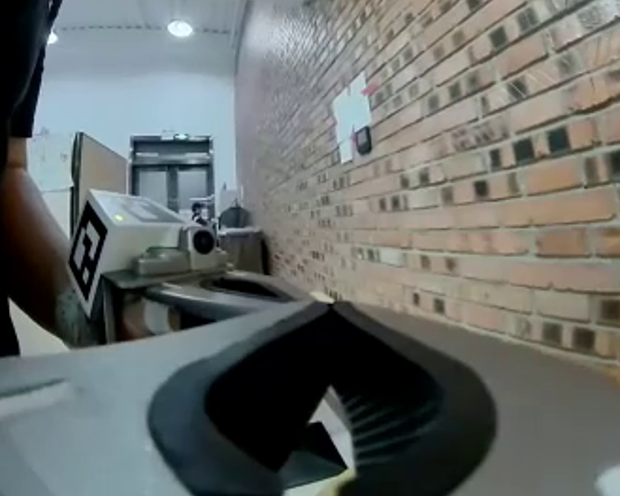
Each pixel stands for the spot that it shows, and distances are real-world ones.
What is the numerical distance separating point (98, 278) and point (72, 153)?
1996 millimetres

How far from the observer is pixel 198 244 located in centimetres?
20.9

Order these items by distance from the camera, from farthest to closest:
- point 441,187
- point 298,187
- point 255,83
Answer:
point 255,83 > point 298,187 > point 441,187

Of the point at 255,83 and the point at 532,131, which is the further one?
the point at 255,83

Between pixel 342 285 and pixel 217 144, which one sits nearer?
pixel 342 285

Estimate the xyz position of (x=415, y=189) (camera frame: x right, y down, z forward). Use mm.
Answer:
(308, -161, 782)

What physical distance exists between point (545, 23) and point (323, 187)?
1.179 m

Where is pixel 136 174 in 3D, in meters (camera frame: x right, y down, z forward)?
(-3.380, -1.244, 4.963)

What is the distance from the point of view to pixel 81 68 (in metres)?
3.988

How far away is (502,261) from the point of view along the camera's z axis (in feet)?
1.826

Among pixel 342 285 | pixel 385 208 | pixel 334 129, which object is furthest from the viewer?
pixel 342 285

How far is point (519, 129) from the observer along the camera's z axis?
44.2 centimetres

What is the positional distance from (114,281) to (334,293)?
1372 mm

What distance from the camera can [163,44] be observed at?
14.404ft

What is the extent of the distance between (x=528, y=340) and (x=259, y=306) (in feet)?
2.060

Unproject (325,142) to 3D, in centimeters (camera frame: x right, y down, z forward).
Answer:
(7.1, -51.5, 132.7)

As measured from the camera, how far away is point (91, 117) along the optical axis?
430.7 cm

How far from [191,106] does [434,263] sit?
5.623 m

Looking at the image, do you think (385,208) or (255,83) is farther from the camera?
(255,83)

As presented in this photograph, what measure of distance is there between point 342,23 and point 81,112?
574.8 centimetres

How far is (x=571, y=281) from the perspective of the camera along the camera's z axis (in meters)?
0.413

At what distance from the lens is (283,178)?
2146 millimetres

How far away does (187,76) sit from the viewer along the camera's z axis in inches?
185.50
